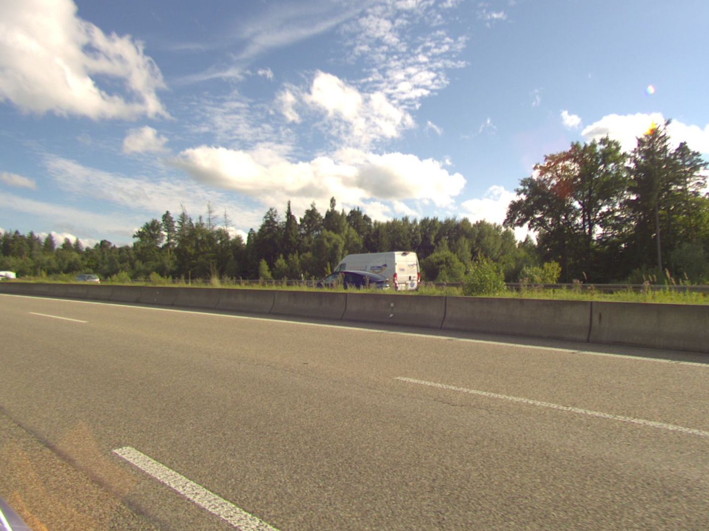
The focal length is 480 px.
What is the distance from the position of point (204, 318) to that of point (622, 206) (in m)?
67.3

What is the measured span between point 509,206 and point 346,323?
6300 cm

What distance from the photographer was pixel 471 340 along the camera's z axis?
10165 mm

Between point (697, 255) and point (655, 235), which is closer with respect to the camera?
point (697, 255)

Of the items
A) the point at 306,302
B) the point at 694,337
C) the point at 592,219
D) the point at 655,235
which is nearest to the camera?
the point at 694,337

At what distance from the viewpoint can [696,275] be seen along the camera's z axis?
5075cm

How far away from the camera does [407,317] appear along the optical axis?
1261 cm

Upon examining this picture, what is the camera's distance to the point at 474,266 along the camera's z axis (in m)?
12.6

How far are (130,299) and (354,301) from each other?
15.4m

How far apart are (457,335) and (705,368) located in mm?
4877

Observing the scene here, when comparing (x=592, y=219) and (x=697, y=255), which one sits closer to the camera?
(x=697, y=255)

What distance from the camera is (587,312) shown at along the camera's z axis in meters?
9.56

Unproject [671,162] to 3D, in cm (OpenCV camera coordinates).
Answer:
(4216, -1324, 6212)

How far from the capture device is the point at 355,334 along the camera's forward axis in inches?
433

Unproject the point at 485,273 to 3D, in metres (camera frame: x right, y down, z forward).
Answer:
(3.43, 0.21, 12.46)

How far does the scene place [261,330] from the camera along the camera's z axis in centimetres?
1232

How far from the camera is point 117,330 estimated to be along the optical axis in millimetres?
12918

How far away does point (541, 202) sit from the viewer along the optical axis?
67.6 metres

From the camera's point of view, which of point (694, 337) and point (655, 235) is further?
point (655, 235)

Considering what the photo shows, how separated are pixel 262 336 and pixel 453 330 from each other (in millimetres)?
4474

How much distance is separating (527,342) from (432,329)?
278 cm

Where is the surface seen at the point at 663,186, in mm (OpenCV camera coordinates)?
(39972, -9935, 60609)

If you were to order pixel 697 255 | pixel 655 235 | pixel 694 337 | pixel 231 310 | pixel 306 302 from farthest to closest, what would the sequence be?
1. pixel 655 235
2. pixel 697 255
3. pixel 231 310
4. pixel 306 302
5. pixel 694 337
